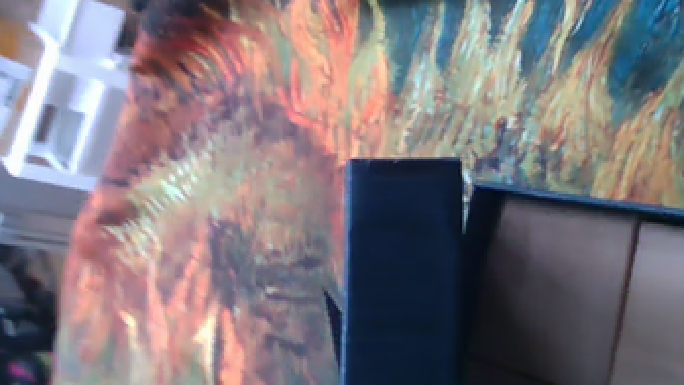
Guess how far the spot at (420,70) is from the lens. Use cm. 46.6 cm
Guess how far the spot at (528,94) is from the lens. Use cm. 40.5 cm
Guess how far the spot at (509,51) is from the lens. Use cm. 41.9 cm
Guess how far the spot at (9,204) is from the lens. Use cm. 194.9 cm
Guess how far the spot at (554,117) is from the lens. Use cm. 39.0 cm
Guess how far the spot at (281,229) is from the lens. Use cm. 53.9 cm
